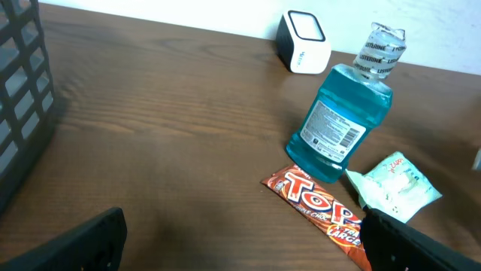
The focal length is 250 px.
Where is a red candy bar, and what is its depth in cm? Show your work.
Location: (289, 183)
Opposite edges: (316, 225), (337, 201)
Apparent size = √((337 − 316)² + (225 − 201)²) = 32 px
Physical size ≈ 3.5 cm
Distance from the camera = focal length × physical size / apparent size = 250 × 3.5 / 32 = 27.3 cm
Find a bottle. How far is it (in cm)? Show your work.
Location: (351, 105)
Opposite edges: (324, 82), (383, 118)
Apparent size = √((383 − 324)² + (118 − 82)²) = 69 px
Physical size ≈ 6.7 cm
Distance from the camera = focal length × physical size / apparent size = 250 × 6.7 / 69 = 24.3 cm
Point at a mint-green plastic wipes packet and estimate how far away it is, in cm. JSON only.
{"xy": [396, 191], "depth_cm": 28.7}
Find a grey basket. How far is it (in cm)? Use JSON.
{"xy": [27, 96], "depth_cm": 20.0}
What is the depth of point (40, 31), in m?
0.202
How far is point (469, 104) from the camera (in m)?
0.596
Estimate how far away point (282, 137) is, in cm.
35.1
